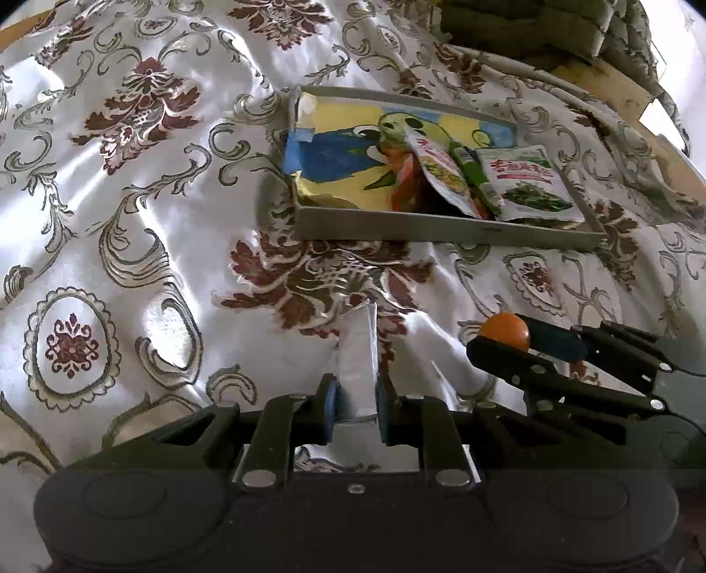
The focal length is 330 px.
| measured depth of point (233, 208) | 0.250 m |
| far object point (621, 355) vs point (459, 179) | point (459, 179) |
| point (233, 208) / point (206, 542) distance | 0.253 m |
| est. distance point (621, 355) to point (459, 179) | 0.226 m |
